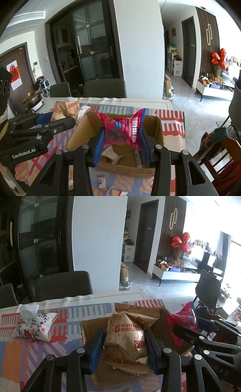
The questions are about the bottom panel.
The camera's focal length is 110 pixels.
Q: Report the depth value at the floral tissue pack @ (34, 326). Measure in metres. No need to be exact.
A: About 0.29 metres.
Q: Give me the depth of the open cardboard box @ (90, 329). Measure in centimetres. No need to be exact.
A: Around 25 centimetres.
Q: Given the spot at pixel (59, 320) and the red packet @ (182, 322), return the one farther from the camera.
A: The spot at pixel (59, 320), it's more distant.
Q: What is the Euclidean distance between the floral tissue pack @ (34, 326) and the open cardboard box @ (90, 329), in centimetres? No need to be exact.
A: They're about 26 centimetres apart.
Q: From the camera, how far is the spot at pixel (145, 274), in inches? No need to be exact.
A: The depth is 112 inches.
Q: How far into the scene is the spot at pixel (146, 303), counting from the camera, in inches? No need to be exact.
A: Looks like 22 inches.
